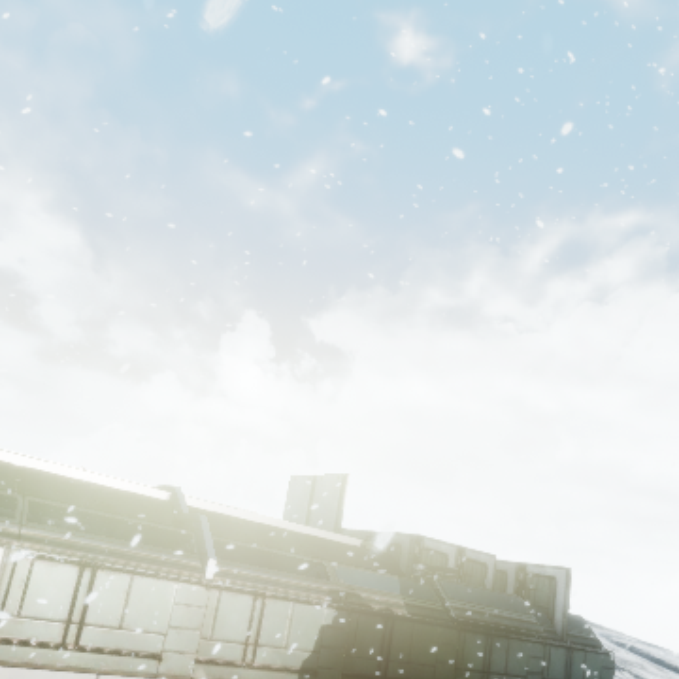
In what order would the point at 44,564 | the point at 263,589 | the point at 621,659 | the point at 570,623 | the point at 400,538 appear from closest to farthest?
the point at 44,564 < the point at 263,589 < the point at 400,538 < the point at 570,623 < the point at 621,659

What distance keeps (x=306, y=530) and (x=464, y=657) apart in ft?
17.1

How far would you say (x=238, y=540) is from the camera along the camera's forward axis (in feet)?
45.5

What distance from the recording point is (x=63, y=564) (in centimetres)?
945

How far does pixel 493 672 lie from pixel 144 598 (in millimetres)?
9980

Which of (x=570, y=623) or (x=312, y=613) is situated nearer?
(x=312, y=613)

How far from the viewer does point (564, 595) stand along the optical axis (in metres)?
18.1

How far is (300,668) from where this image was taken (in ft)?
38.5

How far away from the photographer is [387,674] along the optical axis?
42.8ft

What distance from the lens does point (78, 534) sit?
33.8 feet

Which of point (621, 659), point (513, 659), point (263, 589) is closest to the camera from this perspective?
point (263, 589)

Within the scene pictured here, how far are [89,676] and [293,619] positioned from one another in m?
4.28

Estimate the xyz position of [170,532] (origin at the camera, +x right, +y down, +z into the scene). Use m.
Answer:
(-3.91, 4.55, 13.07)

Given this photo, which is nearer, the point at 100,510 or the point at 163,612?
the point at 163,612

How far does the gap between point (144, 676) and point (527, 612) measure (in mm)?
11008

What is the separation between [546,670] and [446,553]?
4.15m

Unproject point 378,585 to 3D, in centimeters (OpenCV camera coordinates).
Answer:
(96, 629, 1448)

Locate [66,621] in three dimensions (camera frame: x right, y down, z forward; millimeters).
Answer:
(-4657, 4859, 9244)

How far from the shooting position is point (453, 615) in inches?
554

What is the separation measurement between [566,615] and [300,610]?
1001cm

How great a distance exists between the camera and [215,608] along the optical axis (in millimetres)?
10925

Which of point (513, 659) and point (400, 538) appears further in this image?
point (400, 538)

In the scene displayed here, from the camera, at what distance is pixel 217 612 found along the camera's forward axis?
1092 cm
